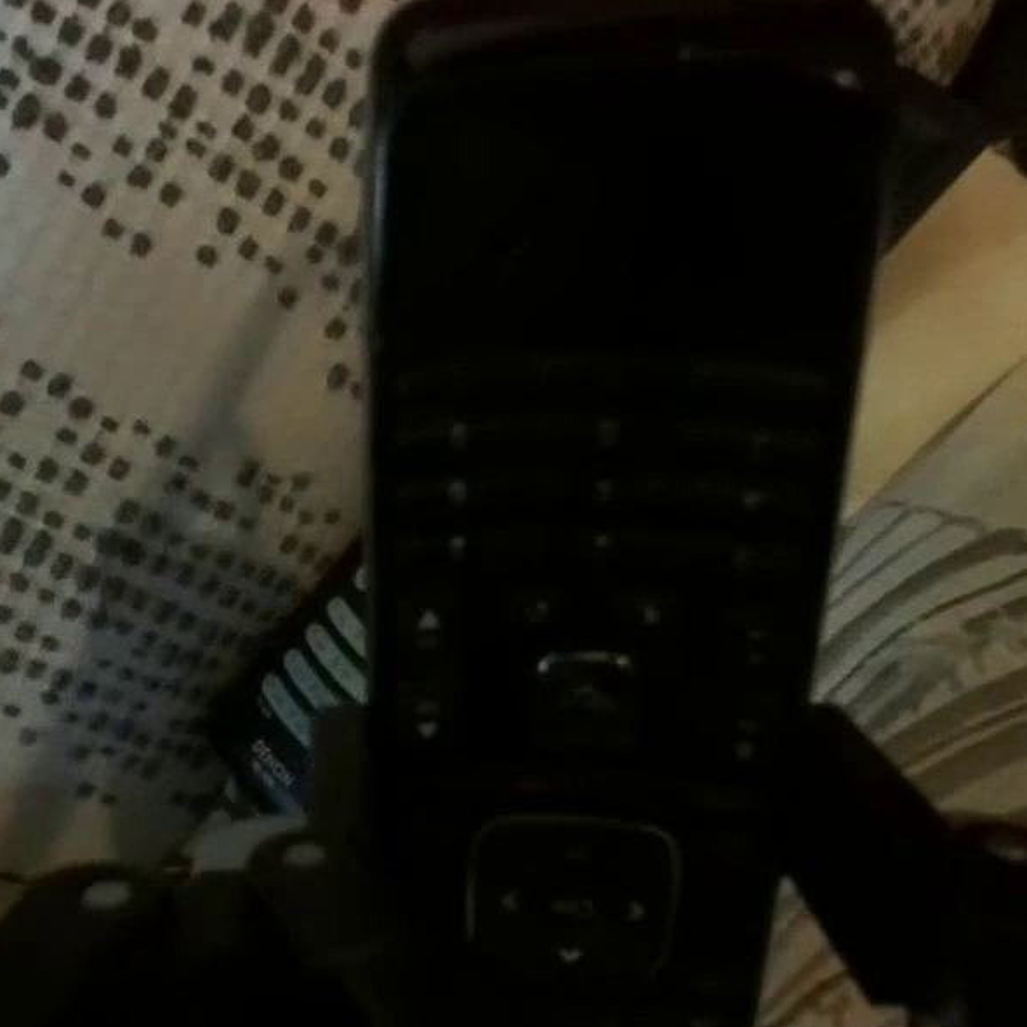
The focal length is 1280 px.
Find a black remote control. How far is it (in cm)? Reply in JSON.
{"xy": [624, 202], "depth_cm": 13.1}
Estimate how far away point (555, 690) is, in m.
0.153
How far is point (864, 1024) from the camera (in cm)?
21.6
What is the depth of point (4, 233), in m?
0.275
